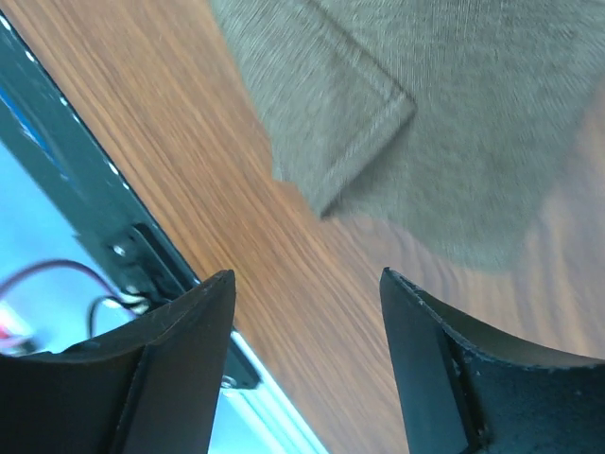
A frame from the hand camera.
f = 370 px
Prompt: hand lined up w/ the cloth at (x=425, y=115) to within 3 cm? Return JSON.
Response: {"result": false}

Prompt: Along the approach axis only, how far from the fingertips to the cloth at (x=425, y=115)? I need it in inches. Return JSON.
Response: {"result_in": 2.7}

